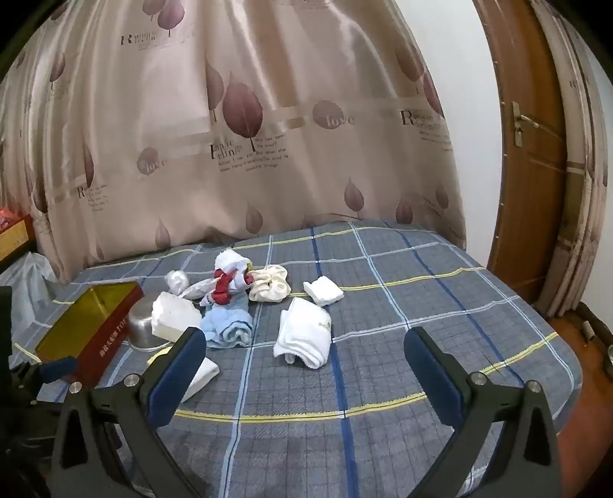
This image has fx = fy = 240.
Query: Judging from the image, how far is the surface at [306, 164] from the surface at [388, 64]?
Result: 33.9 centimeters.
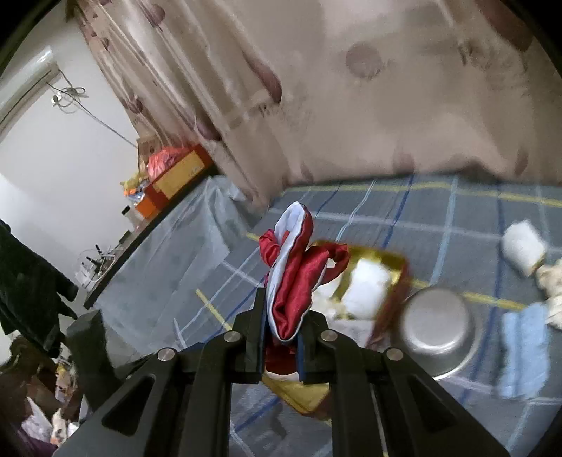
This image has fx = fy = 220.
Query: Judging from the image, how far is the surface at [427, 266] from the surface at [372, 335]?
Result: 14.8 centimeters.
